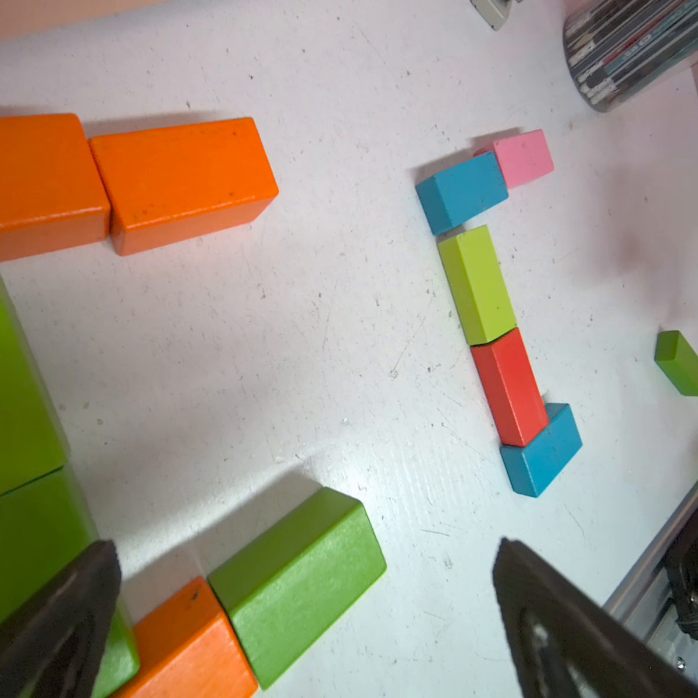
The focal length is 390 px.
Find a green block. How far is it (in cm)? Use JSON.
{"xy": [298, 580], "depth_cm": 13.5}
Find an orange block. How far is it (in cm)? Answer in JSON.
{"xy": [189, 647], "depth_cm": 11.7}
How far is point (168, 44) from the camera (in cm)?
15.9
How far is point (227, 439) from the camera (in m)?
0.156
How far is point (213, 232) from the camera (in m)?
0.161
